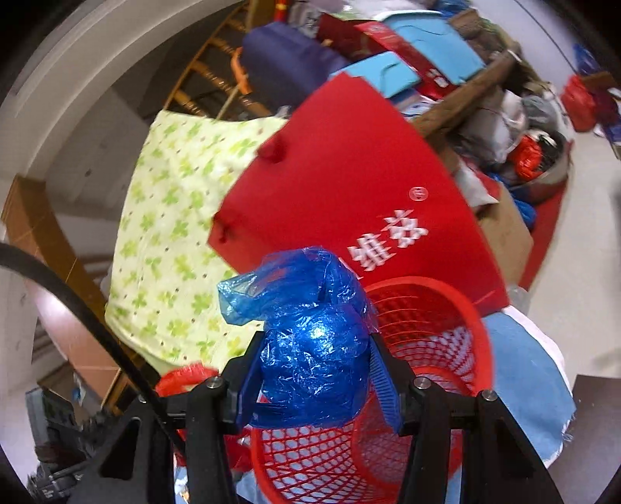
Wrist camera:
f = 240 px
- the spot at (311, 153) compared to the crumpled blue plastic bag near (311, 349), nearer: The crumpled blue plastic bag near (311, 349)
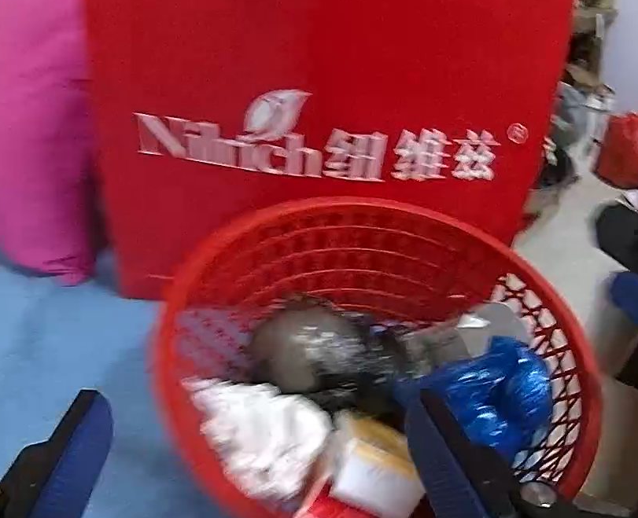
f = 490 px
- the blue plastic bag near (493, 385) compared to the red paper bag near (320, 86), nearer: The blue plastic bag
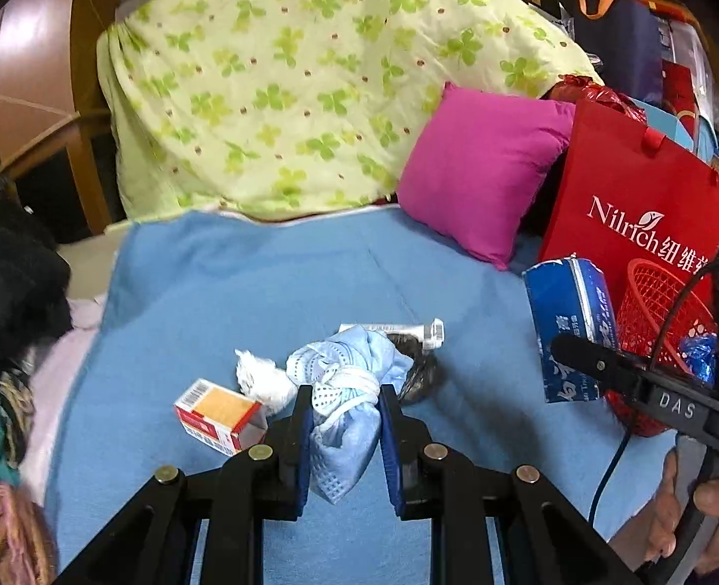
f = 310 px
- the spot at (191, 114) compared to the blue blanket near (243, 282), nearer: The blue blanket near (243, 282)
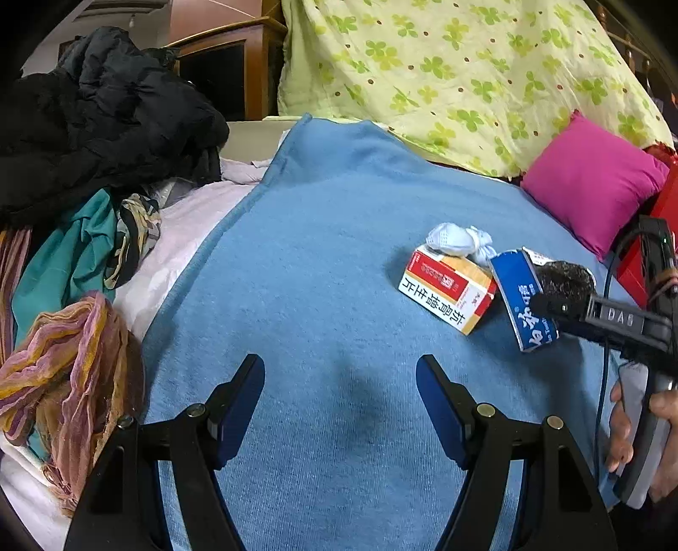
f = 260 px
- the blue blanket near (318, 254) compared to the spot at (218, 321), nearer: The spot at (218, 321)
